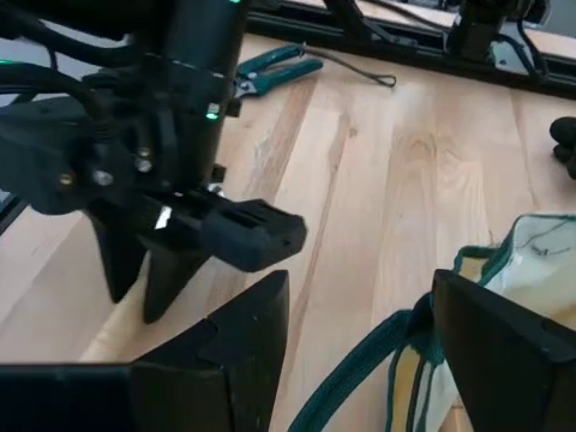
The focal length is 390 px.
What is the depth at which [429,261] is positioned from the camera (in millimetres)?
303

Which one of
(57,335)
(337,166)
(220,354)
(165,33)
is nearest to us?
(220,354)

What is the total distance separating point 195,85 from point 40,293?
0.19 meters

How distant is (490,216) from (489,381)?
0.30 m

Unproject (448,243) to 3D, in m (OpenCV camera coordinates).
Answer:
(0.134, 0.023, 0.315)

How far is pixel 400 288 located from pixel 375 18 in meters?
0.41

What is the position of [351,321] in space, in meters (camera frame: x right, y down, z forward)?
(0.045, 0.074, 0.270)

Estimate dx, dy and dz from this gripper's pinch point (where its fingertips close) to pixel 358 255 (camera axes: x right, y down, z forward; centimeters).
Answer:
(3.6, 1.2, 19.8)

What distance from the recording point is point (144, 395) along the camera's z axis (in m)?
0.04

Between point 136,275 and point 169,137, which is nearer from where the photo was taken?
point 169,137

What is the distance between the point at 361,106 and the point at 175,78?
278mm

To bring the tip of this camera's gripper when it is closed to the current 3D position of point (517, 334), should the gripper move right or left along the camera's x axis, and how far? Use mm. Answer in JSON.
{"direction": "right", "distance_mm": 20}

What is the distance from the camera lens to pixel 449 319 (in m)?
0.09

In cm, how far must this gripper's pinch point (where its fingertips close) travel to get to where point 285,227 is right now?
9.4

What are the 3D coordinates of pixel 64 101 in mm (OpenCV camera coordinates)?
(-104, -54, 191)

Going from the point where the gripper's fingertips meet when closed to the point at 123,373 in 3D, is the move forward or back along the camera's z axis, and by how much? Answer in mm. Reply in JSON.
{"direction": "back", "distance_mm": 71}

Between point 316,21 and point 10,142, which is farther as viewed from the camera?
point 316,21

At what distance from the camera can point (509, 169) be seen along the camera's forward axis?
37.5cm

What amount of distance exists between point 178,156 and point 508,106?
41.2cm

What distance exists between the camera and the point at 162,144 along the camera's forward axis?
0.653ft

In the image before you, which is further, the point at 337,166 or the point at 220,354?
the point at 337,166

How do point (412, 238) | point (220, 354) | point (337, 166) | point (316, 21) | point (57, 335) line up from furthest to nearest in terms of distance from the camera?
point (316, 21) > point (337, 166) > point (412, 238) > point (57, 335) > point (220, 354)

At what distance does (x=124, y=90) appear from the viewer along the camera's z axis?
200 mm

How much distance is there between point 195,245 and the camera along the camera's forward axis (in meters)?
0.20

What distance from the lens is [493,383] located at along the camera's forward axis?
7.2 centimetres

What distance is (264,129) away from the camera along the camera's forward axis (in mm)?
399
